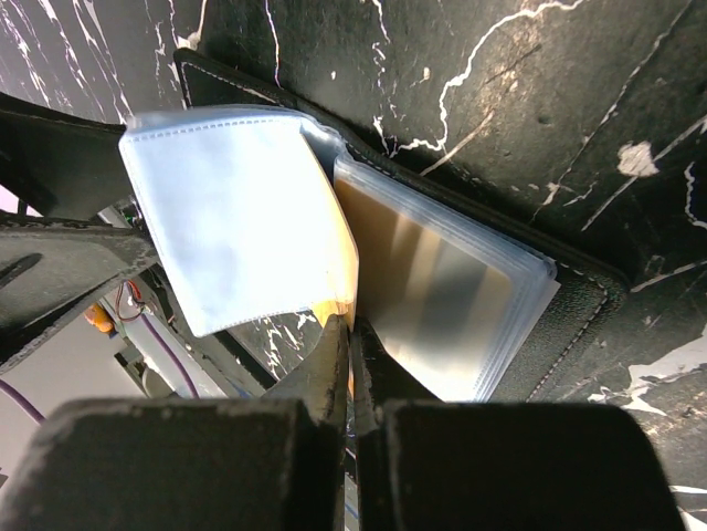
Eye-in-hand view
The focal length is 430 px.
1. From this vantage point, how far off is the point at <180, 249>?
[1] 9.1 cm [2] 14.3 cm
[2]
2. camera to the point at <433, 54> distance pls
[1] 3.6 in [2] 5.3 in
[1]
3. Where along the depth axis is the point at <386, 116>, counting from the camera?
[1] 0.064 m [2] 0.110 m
[2]
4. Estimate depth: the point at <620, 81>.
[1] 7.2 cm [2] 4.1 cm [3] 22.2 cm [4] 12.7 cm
[1]
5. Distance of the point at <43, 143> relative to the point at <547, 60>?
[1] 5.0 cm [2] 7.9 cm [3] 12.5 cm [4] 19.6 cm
[4]
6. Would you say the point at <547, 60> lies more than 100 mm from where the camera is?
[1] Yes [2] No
[2]
